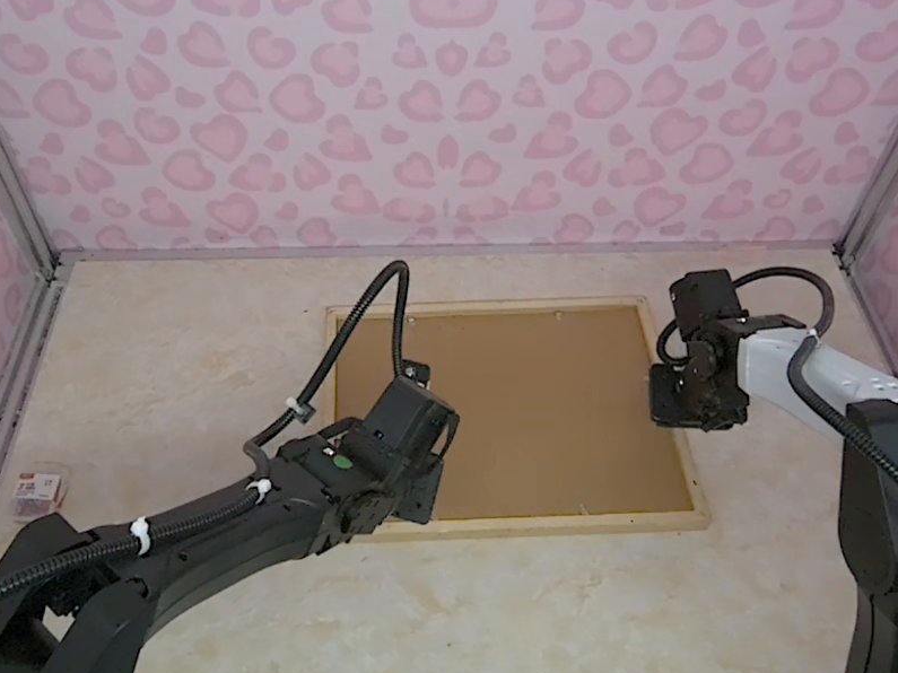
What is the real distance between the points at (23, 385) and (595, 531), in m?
0.750
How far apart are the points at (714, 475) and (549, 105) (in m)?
0.499
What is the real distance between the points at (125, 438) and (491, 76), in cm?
63.9
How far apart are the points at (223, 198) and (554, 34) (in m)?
0.500
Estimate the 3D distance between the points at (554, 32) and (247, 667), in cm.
79.2
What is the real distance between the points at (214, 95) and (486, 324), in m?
0.458
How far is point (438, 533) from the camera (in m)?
0.938
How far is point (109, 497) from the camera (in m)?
0.985
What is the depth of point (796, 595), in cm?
90.9
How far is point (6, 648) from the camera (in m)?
0.472
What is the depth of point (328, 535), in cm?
62.5
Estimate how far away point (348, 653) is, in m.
0.872
